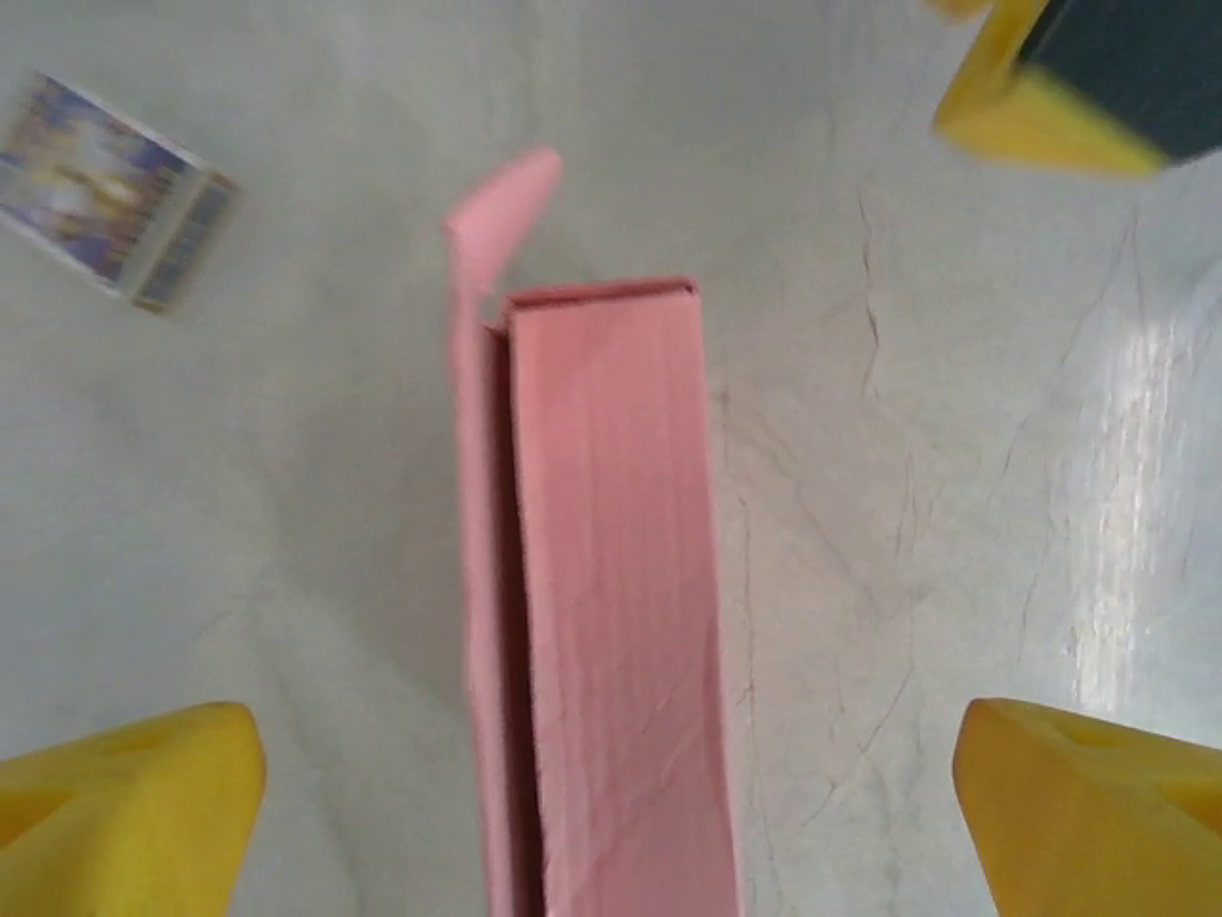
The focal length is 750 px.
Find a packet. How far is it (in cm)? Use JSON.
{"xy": [117, 191], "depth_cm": 27.4}
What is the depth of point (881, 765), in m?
0.237
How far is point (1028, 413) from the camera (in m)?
0.239
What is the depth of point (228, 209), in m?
0.286
